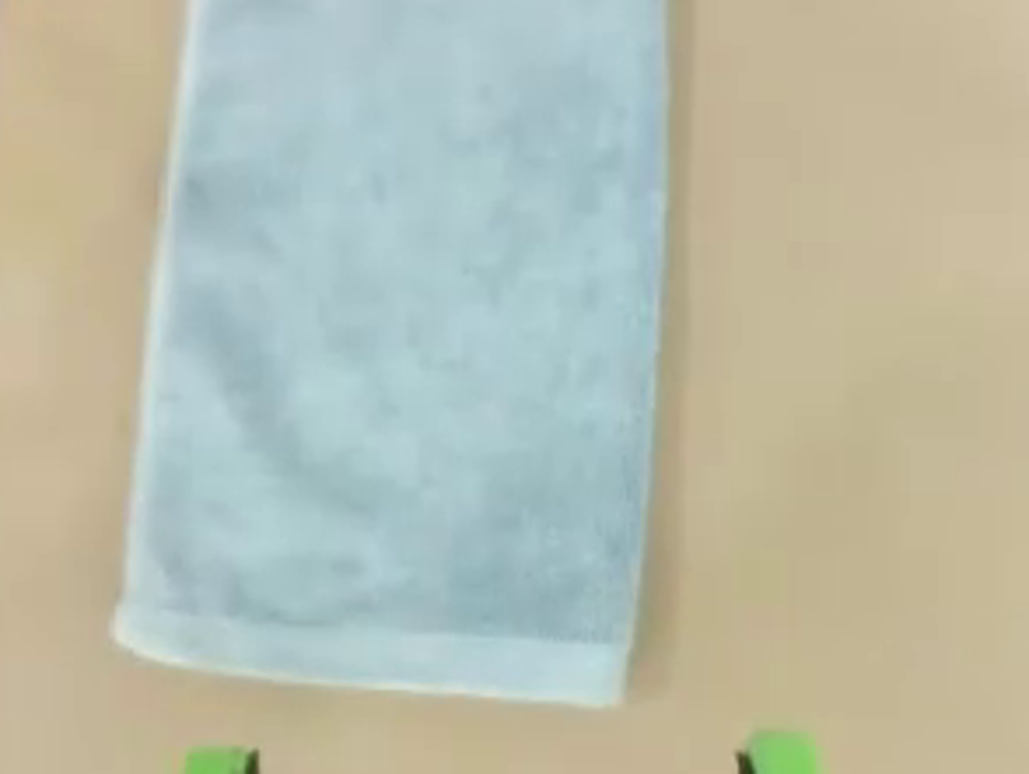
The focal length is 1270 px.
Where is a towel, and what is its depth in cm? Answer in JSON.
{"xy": [393, 446], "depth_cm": 42.2}
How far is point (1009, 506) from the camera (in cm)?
39.9
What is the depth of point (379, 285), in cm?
42.5
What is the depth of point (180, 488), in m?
0.430
